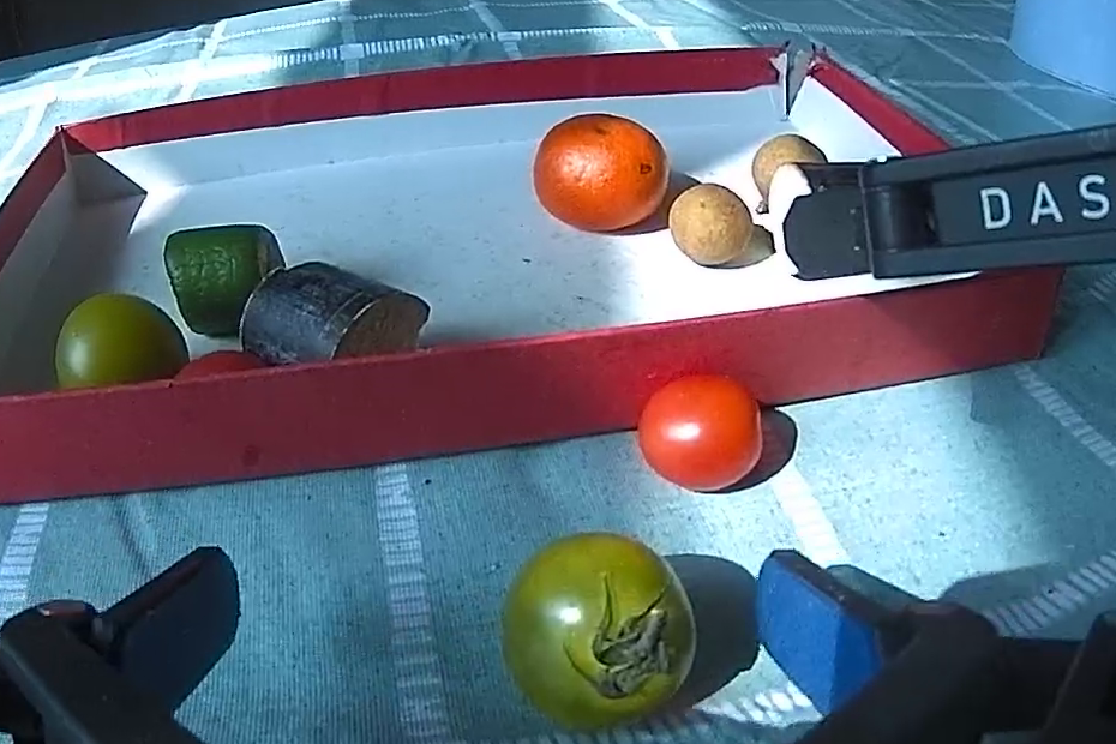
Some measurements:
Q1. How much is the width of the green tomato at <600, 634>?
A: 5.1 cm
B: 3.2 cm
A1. B: 3.2 cm

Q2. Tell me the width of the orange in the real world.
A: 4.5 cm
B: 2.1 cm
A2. A: 4.5 cm

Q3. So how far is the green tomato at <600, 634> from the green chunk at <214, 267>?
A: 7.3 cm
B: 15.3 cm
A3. B: 15.3 cm

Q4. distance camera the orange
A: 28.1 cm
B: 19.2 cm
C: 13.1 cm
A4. A: 28.1 cm

